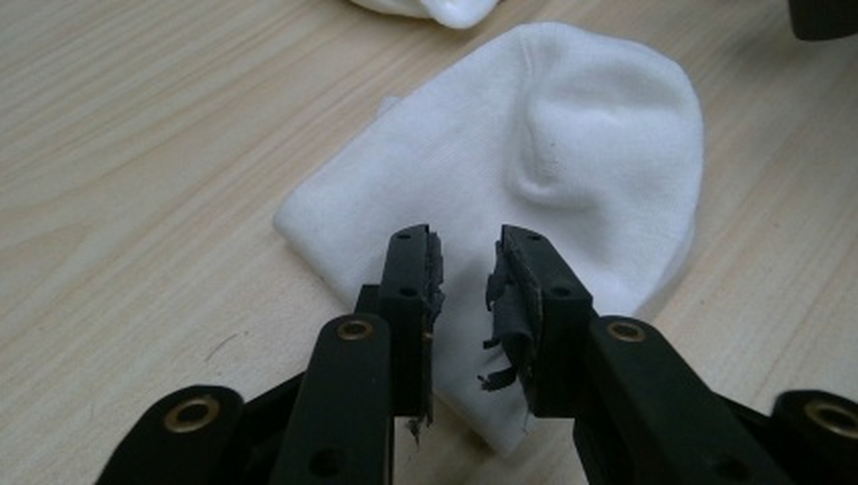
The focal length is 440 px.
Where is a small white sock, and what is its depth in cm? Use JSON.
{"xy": [543, 142], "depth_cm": 9.7}
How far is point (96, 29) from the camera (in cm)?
16.9
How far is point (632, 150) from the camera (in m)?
0.108
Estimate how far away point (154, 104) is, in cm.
15.1
